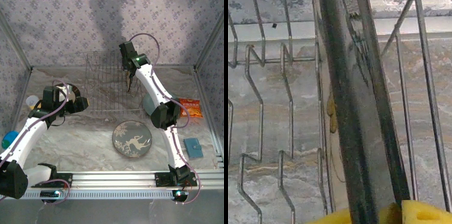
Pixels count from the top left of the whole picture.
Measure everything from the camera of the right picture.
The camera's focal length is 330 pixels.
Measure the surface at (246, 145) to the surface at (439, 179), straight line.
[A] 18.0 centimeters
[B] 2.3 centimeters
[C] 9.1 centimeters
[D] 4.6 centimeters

[A] 18.0 centimeters

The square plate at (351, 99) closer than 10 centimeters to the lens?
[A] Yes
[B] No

[A] Yes

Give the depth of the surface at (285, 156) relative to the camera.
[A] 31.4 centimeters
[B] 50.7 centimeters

[A] 31.4 centimeters

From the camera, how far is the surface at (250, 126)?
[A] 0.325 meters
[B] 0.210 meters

[A] 0.325 meters

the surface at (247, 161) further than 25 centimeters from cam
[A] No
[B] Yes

[B] Yes

